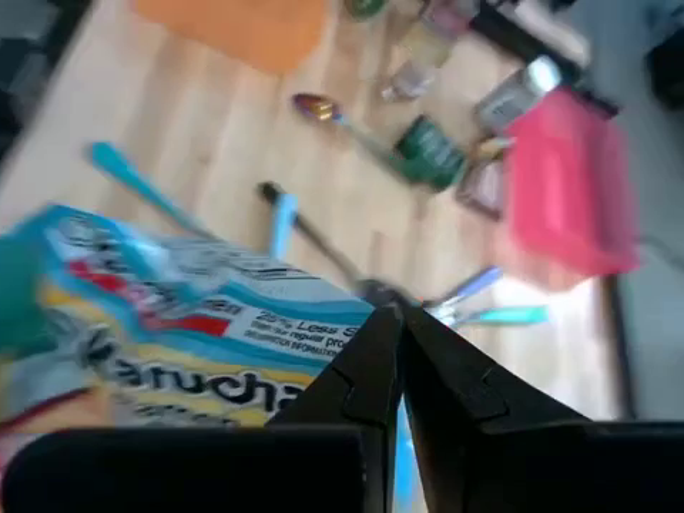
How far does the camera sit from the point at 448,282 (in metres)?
0.536

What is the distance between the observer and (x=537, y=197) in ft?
2.213

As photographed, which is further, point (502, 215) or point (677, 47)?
point (677, 47)

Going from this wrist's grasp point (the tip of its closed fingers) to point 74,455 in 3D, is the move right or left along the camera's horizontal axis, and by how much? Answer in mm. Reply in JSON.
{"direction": "left", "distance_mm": 37}

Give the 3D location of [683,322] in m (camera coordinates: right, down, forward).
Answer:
(2.008, 0.390, 2.609)

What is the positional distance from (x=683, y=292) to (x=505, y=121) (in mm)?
2816

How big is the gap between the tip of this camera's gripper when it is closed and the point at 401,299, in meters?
0.380

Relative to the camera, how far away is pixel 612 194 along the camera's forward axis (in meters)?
0.713

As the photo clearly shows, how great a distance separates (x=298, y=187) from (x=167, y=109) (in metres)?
0.142

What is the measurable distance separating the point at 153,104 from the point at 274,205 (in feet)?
0.470

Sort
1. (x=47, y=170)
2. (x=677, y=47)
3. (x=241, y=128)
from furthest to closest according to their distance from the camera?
1. (x=677, y=47)
2. (x=241, y=128)
3. (x=47, y=170)

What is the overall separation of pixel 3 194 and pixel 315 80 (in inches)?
12.88

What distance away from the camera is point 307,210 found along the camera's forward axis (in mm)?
480

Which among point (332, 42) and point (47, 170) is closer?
point (47, 170)

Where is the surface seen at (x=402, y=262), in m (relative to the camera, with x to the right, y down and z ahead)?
(0.068, 0.007, 0.513)

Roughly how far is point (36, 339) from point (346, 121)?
14.73 inches

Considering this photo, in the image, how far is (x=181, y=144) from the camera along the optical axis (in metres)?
0.440

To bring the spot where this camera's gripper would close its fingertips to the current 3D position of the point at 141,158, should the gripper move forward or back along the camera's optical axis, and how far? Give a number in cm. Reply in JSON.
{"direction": "forward", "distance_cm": 31.0}

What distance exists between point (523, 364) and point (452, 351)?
520mm

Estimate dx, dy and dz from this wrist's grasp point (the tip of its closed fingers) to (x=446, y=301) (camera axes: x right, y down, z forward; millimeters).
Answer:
(102, 32, 411)

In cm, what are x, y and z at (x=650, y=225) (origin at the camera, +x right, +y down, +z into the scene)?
(192.6, -19.1, 278.7)

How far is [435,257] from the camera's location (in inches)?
21.21

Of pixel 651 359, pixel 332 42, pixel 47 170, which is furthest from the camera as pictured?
pixel 651 359

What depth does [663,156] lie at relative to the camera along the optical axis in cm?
319.4

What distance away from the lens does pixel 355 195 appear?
1.687ft

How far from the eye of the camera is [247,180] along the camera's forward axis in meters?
0.460

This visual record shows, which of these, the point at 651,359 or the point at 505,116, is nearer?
the point at 505,116
